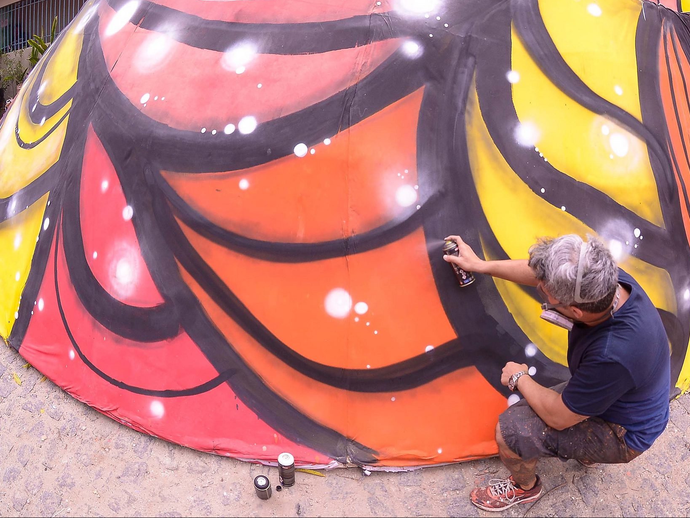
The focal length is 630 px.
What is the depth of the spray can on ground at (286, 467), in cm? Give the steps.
Edges: (285, 452), (288, 487)
Actual size ≈ 15.6 cm
Apparent size = √((288 - 285)² + (487 - 452)²) = 35 px
Depth = focal length × actual size / apparent size = 630 × 15.6 / 35 = 280.8 cm
